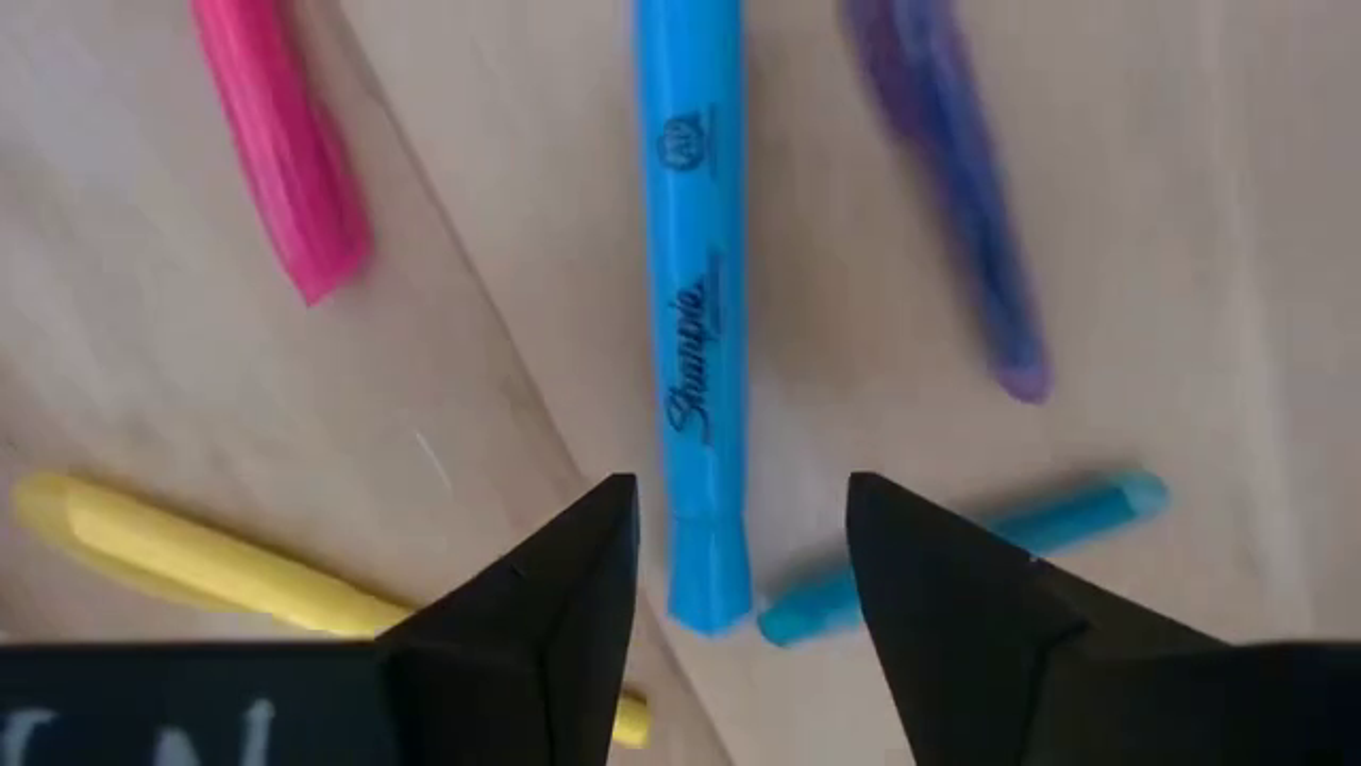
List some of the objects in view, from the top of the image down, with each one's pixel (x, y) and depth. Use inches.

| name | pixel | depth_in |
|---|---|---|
| blue highlighter | [687, 52] | 4.2 |
| purple marker | [913, 56] | 4.5 |
| yellow marker | [154, 552] | 5.5 |
| blue highlighter | [828, 603] | 5.9 |

